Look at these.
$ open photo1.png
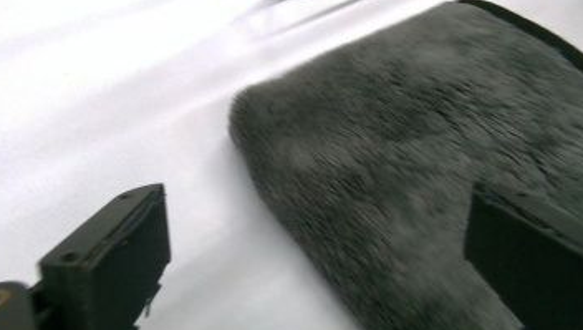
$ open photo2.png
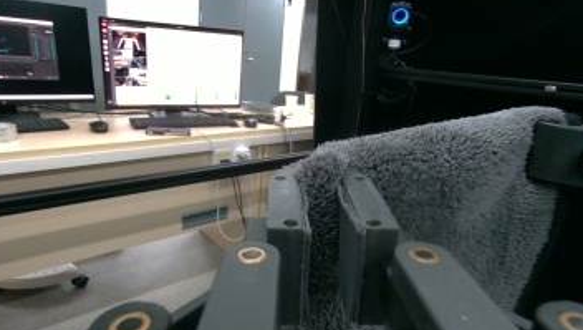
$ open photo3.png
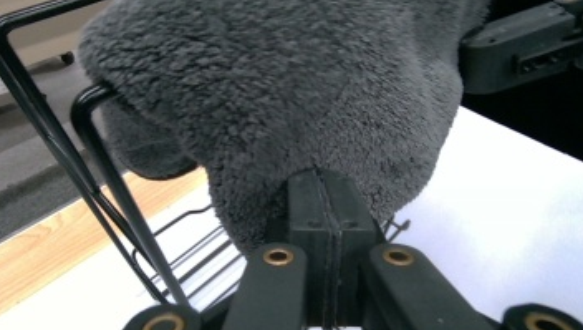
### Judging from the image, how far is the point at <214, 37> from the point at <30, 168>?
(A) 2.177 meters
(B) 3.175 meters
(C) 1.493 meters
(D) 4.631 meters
(C)

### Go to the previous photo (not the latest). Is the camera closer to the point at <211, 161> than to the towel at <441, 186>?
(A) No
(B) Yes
(A)

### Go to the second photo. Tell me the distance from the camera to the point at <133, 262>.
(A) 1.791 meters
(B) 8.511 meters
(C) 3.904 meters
(A)

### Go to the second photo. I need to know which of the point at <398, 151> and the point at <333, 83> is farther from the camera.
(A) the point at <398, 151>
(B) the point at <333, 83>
(B)

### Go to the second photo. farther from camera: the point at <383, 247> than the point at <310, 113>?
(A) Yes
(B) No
(B)

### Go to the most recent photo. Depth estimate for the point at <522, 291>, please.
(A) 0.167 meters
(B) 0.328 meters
(B)

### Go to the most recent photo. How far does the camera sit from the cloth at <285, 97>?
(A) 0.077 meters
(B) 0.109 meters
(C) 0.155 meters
(B)

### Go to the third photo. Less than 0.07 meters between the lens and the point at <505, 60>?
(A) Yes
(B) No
(B)

